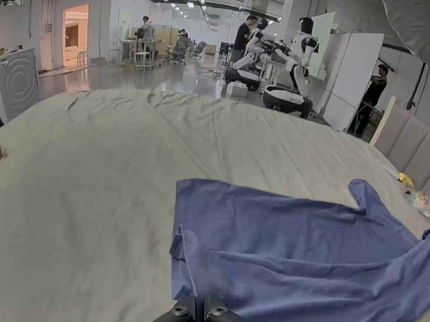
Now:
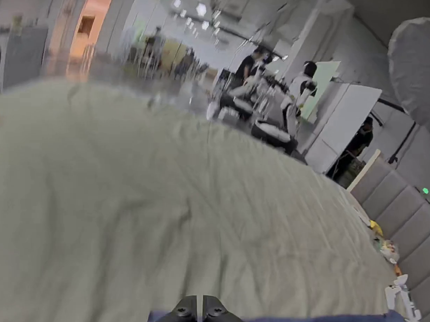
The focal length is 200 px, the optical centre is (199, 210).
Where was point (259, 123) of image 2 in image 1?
[269, 90]
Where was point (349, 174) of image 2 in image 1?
[371, 126]
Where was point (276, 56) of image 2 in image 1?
[270, 19]
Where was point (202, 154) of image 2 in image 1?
[209, 136]
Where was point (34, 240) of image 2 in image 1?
[58, 257]
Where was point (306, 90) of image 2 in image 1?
[308, 48]
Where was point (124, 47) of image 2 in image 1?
[116, 45]
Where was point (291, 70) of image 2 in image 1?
[289, 30]
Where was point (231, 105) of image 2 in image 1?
[237, 78]
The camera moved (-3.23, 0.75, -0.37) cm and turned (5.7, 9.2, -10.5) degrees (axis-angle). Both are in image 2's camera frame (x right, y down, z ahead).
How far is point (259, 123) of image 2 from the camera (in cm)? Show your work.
Match in image 1: (269, 90)
Lens distortion: too large to triangulate
Depth by eye ≈ 285.1 cm
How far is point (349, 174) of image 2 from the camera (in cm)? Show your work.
Match in image 1: (371, 126)
Lens distortion: too large to triangulate
Depth by eye ≈ 361.7 cm
